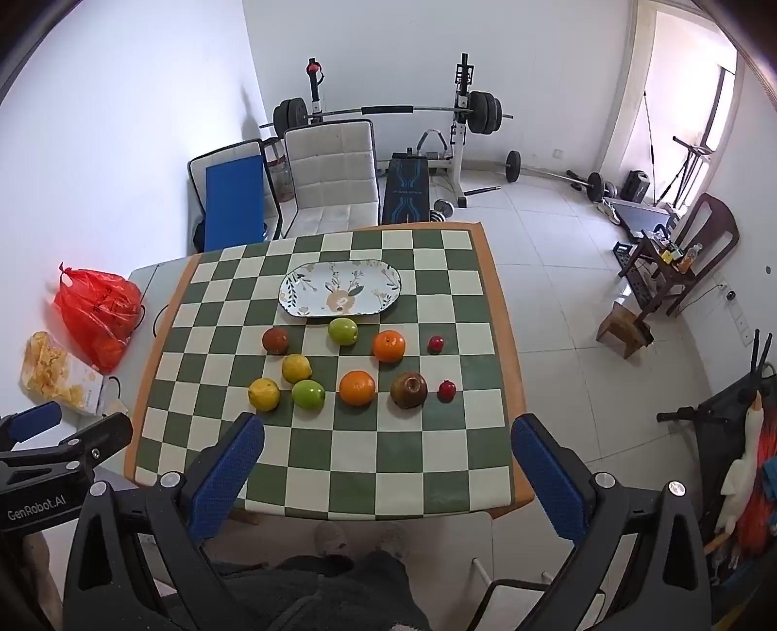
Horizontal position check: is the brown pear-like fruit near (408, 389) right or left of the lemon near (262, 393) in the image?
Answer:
right
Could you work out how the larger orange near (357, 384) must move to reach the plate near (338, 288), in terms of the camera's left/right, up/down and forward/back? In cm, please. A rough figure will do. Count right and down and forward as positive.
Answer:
[-6, -19, +16]
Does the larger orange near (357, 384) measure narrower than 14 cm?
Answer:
Yes
